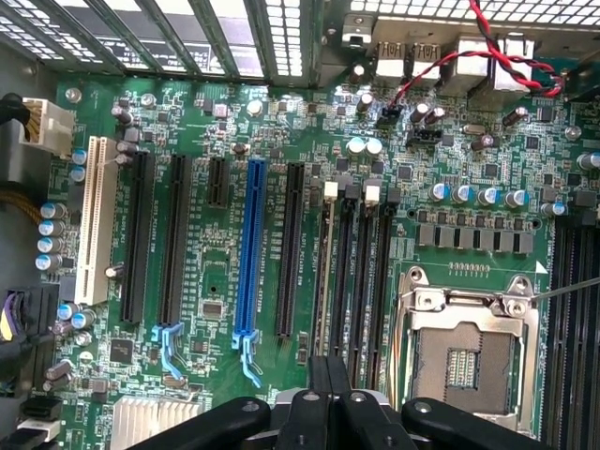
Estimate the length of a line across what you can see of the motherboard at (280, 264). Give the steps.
Physical size ≈ 27.3 cm
Edges: (37, 262), (551, 267)
Size in the image = sqrt((551 - 37)^2 + (267 - 262)^2) = 514 px
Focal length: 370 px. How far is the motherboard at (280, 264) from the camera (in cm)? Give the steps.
Distance from the camera = focal length * physical size / size in the image = 370 * 27.3 / 514 = 19.7 cm
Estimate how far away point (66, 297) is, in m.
0.197
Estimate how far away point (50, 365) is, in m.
0.198
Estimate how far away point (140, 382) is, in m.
0.199
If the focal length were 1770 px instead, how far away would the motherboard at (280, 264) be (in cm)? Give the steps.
Distance from the camera = focal length * physical size / size in the image = 1770 * 27.3 / 514 = 94.0 cm
